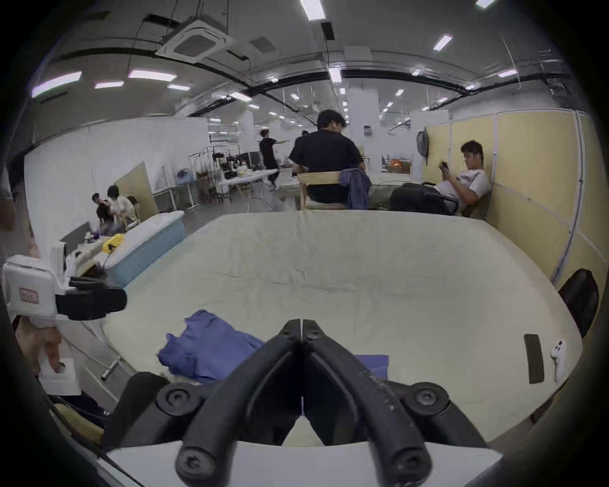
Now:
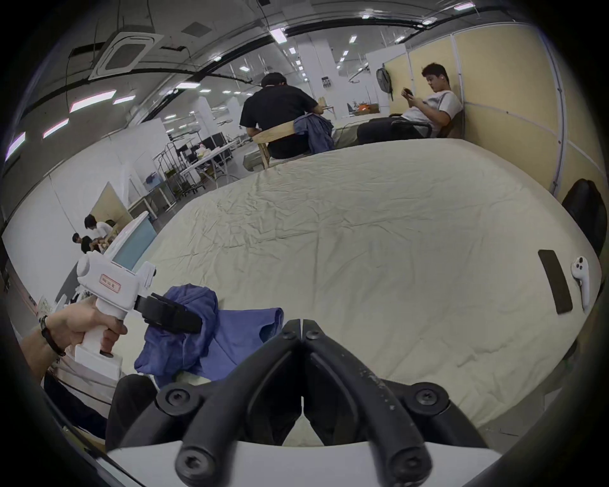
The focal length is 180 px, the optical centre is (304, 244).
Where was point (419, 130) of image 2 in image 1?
[448, 205]
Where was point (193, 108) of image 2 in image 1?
[239, 119]
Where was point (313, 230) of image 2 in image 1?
[353, 289]
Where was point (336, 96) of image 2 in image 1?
[373, 146]
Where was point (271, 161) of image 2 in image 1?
[308, 201]
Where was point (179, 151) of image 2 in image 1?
[215, 157]
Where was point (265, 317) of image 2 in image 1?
hidden
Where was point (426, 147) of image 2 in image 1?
[452, 227]
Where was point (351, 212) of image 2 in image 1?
[385, 282]
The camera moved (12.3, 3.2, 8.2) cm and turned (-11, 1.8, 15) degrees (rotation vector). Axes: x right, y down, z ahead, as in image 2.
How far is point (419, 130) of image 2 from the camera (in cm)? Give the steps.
Same point in image 1: (448, 205)
Lens distortion: too large to triangulate
Estimated depth ~ 99.0 cm
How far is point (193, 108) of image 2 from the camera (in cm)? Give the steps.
Same point in image 1: (239, 119)
Lens distortion: too large to triangulate
Estimated depth ~ 495.4 cm
